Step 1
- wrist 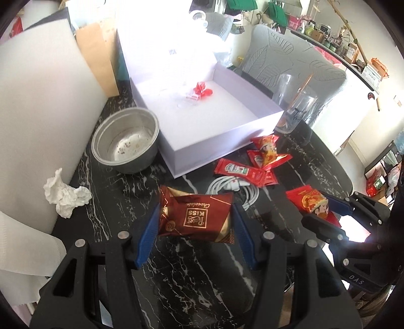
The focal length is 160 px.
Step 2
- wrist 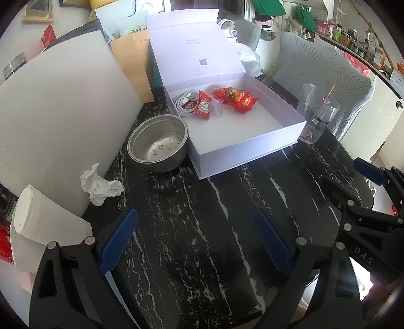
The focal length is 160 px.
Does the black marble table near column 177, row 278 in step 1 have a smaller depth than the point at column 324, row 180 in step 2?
yes

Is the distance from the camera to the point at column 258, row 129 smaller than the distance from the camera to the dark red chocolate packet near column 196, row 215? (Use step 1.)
no

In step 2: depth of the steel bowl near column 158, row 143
11.3 in

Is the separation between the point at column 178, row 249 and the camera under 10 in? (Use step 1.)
yes

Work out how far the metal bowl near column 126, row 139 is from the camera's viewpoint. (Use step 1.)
9.5 in

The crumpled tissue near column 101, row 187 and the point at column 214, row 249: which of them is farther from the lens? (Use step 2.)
the crumpled tissue near column 101, row 187

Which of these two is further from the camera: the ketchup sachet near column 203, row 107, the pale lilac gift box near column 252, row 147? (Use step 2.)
the ketchup sachet

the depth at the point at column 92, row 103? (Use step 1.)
10.0 in

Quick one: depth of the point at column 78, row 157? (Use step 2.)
7.7 in

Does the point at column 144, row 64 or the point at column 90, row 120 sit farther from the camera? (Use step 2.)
the point at column 144, row 64

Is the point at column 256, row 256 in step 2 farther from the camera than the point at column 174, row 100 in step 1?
no

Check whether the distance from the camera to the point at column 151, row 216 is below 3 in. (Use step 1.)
no

